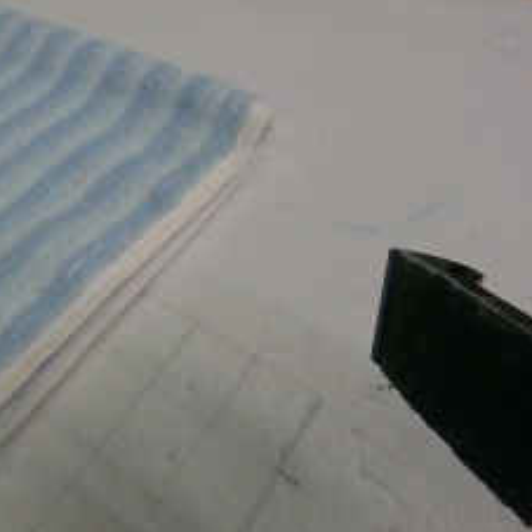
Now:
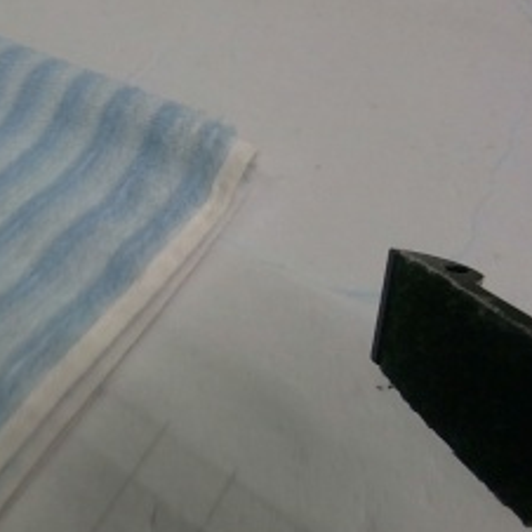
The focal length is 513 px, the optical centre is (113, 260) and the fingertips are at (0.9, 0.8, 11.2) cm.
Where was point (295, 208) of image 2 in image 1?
[305, 160]
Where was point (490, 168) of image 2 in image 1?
[465, 140]
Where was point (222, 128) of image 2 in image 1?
[245, 94]
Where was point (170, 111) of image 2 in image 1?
[201, 81]
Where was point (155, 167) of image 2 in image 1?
[187, 126]
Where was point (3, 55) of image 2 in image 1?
[53, 36]
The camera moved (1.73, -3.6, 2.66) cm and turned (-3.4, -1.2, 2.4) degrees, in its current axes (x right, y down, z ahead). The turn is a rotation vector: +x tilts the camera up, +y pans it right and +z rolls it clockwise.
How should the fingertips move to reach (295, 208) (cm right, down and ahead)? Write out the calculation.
Match in image 1: (305, 160)
Lens distortion: small
With the camera's turn undone = (305, 160) rotated by (3.4, 1.2, -2.4) degrees = (315, 119)
Parallax in y = 119 − 208 = -89 px
Pixels from centre = 119 − 260 = -141 px
Depth = (focal length × move down − pixels from centre × move ahead) / parallax = (513 × (-3.6) − (-141) × 2.66) / (-89) = (-1846.8 − (-375.06)) / (-89) = -1471.74 / (-89) = 16.5 cm
Right of the camera = (x − centre x) × depth / focal length = (295 − 113) × 16.5 / 513 = 5.9 cm
Down from the camera = (y − centre y) × depth / focal length = (208 − 260) × 16.5 / 513 = -1.7 cm
Offset = (right, down, depth) − fingertips = (5.9, -1.7, 16.5) − (0.9, 0.8, 11.2) = (5.0, -2.5, 5.3) cm
Is that point where the fingertips would close? no
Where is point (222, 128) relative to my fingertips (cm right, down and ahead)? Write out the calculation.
Match in image 1: (245, 94)
Lens distortion: small
With the camera's turn undone = (245, 94) rotated by (3.4, 1.2, -2.4) degrees = (252, 53)
Parallax in y = 53 − 128 = -75 px
Pixels from centre = 53 − 260 = -207 px
Depth = (focal length × move down − pixels from centre × move ahead) / parallax = (513 × (-3.6) − (-207) × 2.66) / (-75) = (-1846.8 − (-550.62)) / (-75) = -1296.18 / (-75) = 17.3 cm
Right of the camera = (x − centre x) × depth / focal length = (222 − 113) × 17.3 / 513 = 3.7 cm
Down from the camera = (y − centre y) × depth / focal length = (128 − 260) × 17.3 / 513 = -4.5 cm
Offset = (right, down, depth) − fingertips = (3.7, -4.5, 17.3) − (0.9, 0.8, 11.2) = (2.8, -5.3, 6.1) cm
Is that point where the fingertips would close? no
